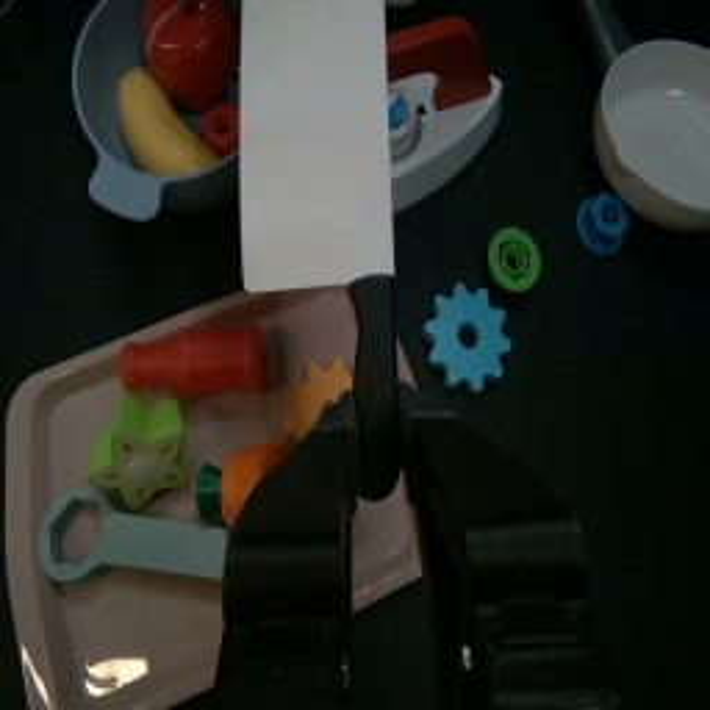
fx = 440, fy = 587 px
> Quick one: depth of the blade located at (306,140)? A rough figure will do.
12 centimetres
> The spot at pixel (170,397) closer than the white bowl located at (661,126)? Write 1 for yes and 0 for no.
1
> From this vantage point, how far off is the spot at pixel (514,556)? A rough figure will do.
7 centimetres
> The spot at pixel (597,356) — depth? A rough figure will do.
29 centimetres
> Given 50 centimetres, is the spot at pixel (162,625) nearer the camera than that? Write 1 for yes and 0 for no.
1
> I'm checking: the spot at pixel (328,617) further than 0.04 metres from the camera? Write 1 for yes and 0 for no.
1
